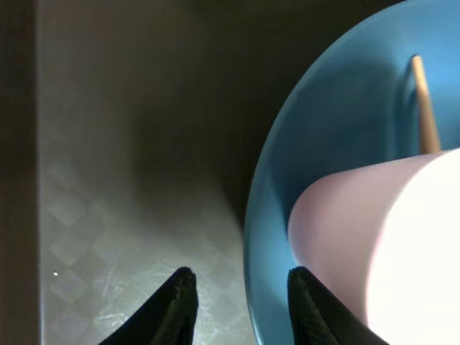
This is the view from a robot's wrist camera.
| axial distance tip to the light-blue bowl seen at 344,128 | 0.08 metres |
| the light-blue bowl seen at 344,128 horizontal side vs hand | right |
